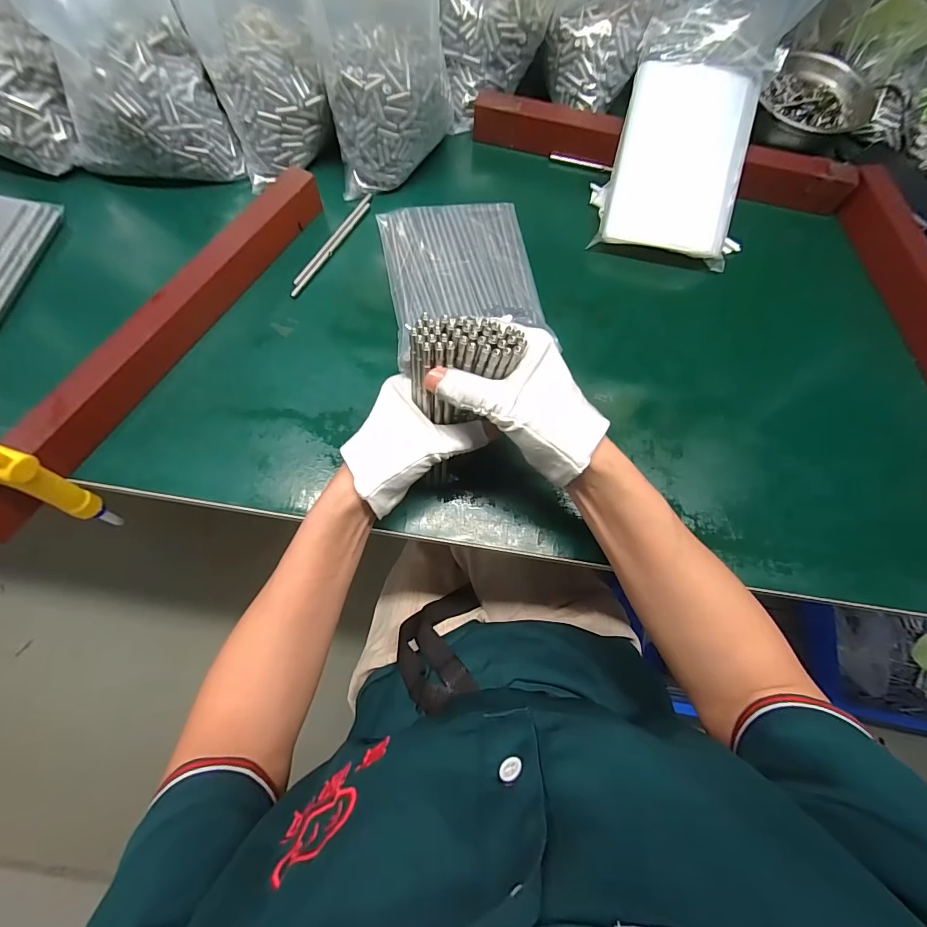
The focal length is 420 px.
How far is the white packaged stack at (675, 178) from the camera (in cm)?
40.2
